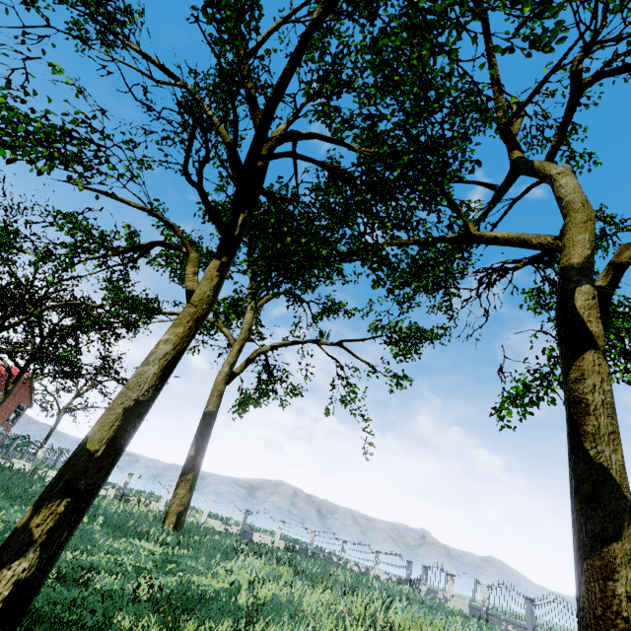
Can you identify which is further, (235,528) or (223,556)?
(235,528)

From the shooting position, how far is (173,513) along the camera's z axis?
17.7 m

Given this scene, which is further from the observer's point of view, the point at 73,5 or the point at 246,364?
the point at 246,364

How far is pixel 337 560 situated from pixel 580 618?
85.8 ft

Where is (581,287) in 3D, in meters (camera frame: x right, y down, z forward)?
(5.74, -0.61, 6.82)

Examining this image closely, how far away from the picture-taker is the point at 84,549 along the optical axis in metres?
9.32

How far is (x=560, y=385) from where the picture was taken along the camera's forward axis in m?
12.0

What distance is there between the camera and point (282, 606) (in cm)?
861

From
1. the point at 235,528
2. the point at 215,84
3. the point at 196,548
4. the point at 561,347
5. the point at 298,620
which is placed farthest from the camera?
the point at 235,528

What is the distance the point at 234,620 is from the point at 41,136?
10411 millimetres

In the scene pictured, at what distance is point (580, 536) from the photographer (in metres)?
4.89

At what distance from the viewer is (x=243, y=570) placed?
12734 millimetres

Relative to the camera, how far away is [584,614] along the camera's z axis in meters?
4.51

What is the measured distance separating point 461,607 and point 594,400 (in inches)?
1002

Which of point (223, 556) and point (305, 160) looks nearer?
point (305, 160)

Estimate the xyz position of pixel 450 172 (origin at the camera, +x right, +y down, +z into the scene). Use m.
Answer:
(3.83, -4.08, 8.98)

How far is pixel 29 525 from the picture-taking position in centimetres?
468

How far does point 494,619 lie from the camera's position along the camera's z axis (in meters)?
19.6

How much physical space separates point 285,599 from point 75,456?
26.3 feet

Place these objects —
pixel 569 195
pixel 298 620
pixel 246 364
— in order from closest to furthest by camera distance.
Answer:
pixel 298 620, pixel 569 195, pixel 246 364

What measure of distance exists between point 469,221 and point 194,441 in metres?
19.1

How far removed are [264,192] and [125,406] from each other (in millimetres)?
8376

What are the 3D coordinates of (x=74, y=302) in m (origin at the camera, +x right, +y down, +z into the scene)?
(-19.51, -1.08, 25.53)
